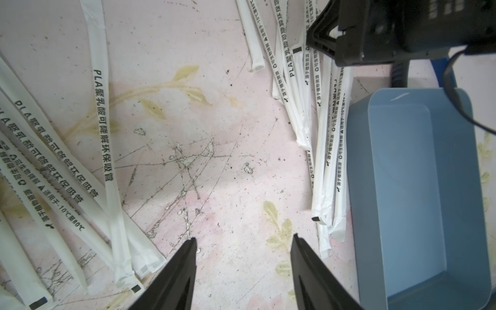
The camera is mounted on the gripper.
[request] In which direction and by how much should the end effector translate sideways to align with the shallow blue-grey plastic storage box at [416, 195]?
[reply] Right 246 millimeters
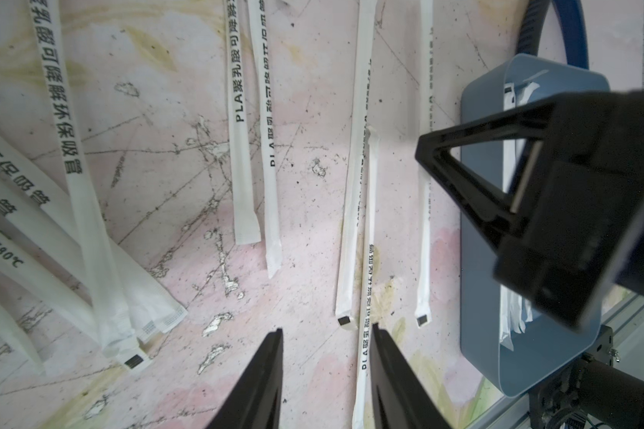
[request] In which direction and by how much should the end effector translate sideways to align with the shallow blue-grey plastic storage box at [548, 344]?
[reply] Right 236 millimeters
